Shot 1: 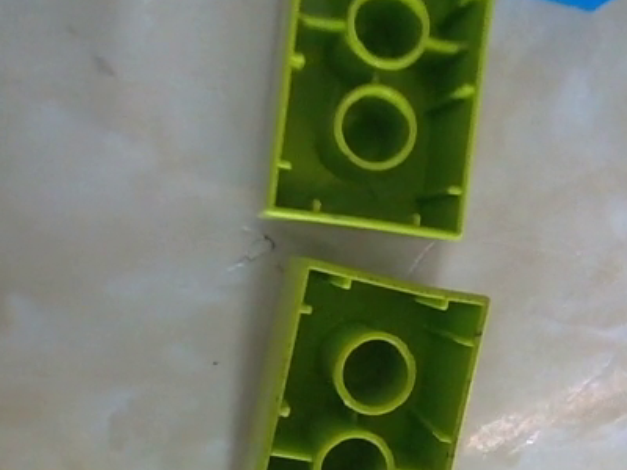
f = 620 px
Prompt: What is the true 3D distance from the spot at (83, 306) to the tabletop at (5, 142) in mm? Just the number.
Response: 32

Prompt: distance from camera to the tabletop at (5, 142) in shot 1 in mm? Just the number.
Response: 109

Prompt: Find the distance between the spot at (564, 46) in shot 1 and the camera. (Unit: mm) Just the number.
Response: 127

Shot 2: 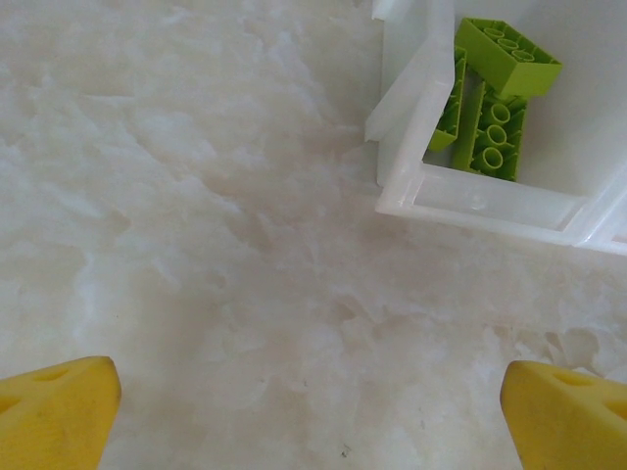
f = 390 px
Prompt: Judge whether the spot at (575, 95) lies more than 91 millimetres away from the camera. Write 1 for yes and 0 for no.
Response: 1

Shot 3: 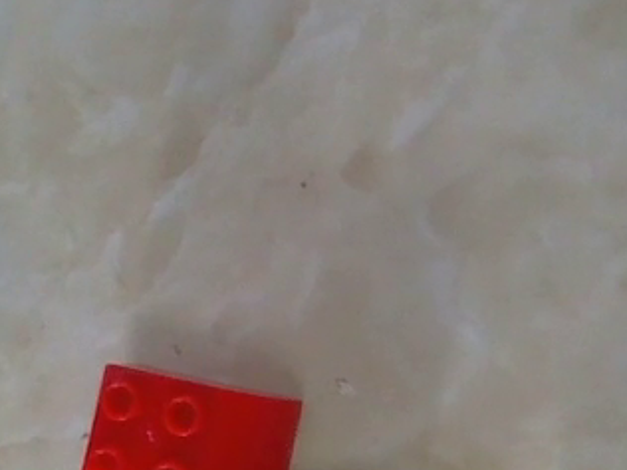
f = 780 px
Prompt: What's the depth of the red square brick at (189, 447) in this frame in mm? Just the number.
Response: 183

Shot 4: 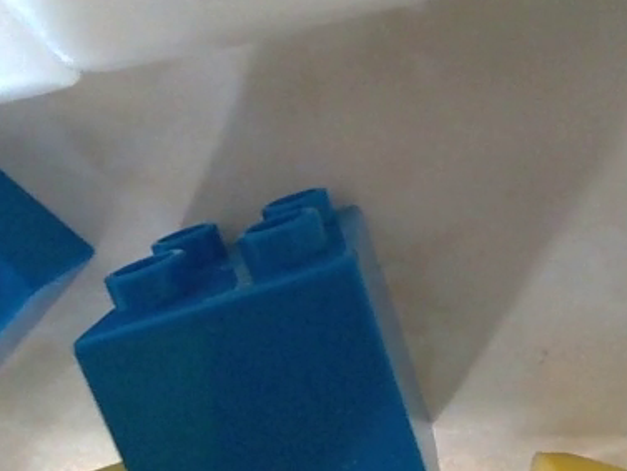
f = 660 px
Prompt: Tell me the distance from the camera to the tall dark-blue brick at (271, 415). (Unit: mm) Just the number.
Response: 69

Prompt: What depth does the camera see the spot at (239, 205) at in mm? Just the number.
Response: 97

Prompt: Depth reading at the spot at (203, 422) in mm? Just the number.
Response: 70

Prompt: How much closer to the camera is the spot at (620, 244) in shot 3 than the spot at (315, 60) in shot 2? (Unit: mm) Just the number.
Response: 39

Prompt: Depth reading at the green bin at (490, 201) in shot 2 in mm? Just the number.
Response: 192

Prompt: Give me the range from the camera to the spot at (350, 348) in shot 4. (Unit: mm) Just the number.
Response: 67

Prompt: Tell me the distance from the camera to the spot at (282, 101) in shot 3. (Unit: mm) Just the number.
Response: 218

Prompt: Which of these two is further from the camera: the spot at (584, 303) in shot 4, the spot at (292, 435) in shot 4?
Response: spot at (584, 303) in shot 4

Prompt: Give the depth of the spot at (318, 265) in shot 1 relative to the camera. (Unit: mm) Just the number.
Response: 95

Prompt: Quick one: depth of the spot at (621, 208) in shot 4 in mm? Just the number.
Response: 93

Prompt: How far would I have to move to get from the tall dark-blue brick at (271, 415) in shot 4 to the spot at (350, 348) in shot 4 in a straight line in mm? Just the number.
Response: 11

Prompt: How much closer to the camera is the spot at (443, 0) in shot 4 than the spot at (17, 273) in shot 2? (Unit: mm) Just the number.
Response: 81

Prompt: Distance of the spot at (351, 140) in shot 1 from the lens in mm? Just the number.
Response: 113

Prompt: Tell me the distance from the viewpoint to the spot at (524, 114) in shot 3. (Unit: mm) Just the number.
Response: 207

